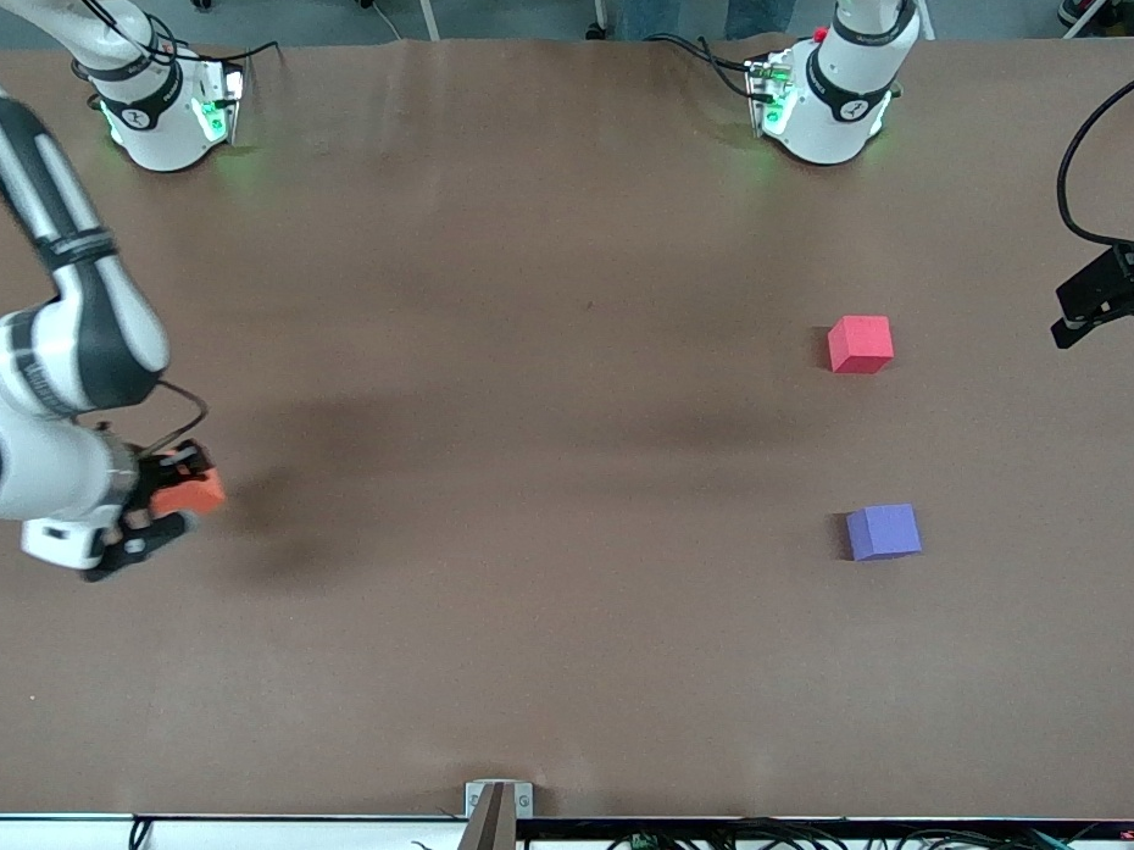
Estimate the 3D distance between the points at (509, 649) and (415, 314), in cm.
49.8
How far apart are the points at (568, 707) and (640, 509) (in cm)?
27.3
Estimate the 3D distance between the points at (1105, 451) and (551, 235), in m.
0.827
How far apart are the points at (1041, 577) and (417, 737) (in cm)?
82.8
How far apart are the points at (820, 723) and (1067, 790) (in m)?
0.289
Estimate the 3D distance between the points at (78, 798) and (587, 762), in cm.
61.7
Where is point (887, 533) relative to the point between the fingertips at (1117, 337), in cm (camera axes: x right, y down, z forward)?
0.3, 21.2, 37.4
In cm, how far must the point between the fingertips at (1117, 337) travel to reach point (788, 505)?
49.5
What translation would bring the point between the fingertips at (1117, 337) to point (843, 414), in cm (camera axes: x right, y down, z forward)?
0.0, 6.2, 49.4
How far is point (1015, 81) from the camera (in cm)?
132.9
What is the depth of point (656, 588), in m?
1.047
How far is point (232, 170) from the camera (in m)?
1.289
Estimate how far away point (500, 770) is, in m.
0.971
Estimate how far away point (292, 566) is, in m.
1.072
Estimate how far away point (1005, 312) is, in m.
1.182
